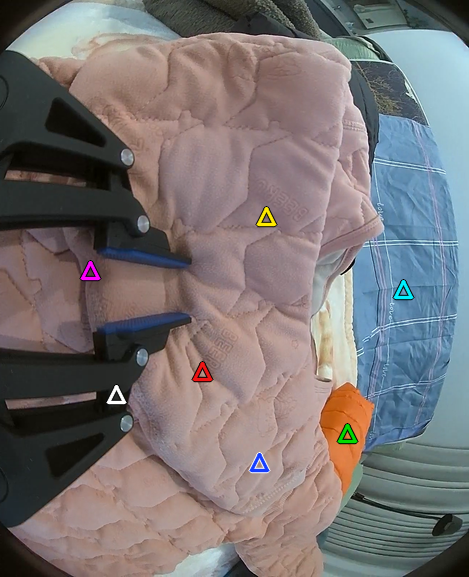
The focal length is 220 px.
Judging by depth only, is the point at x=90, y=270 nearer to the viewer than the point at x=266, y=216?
yes
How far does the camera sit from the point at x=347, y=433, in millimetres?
roughly 309 mm
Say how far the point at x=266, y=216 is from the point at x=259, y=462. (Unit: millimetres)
roughly 176 mm
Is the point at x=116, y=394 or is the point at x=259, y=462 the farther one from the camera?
the point at x=259, y=462
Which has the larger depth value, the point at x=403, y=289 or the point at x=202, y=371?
the point at x=403, y=289
